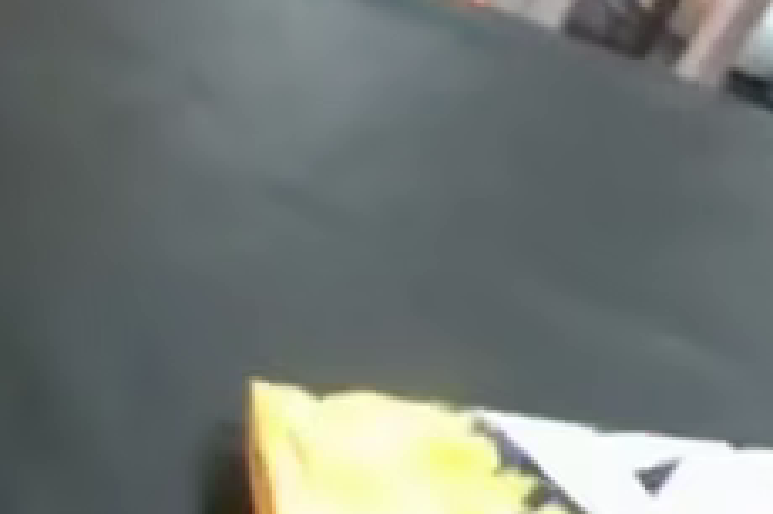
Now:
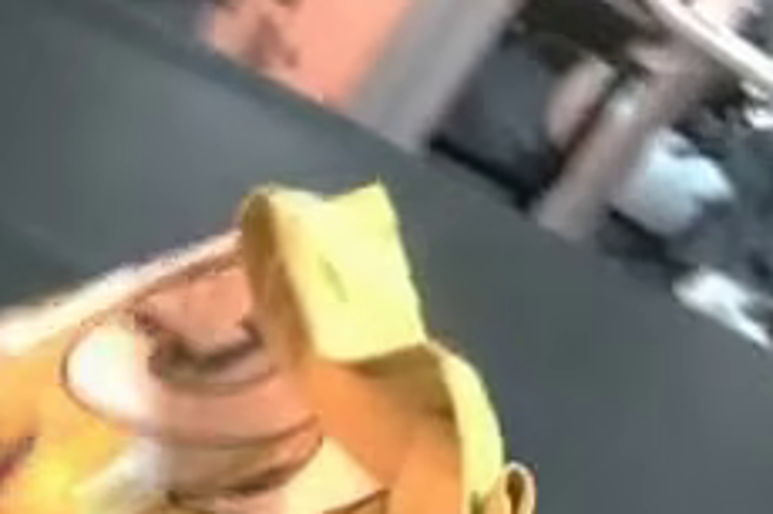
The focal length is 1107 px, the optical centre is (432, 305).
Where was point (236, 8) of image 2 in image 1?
out of view
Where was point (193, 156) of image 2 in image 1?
[485, 111]
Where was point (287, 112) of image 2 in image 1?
[537, 48]
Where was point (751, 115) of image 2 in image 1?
out of view
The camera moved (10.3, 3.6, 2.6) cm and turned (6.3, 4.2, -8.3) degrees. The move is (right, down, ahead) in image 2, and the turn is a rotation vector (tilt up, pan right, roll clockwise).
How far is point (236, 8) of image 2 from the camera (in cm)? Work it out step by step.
In image 1: out of view, so can't triangulate
Depth by eye ~ 180.1 cm
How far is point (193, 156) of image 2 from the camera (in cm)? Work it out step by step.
In image 1: (485, 111)
Lens distortion: small
With the camera's turn undone = (485, 111) rotated by (-6.3, -4.2, 8.3) degrees = (422, 238)
Shift in x = 422 - 193 = 229 px
Pixels from centre = 422 - 432 = -10 px
Depth = (focal length * move right - pixels from centre * move ahead) / shift = (1107 * 10.3 - (-10) * 2.6) / 229 = (11402.1 - (-26)) / 229 = 11428.1 / 229 = 49.9 cm
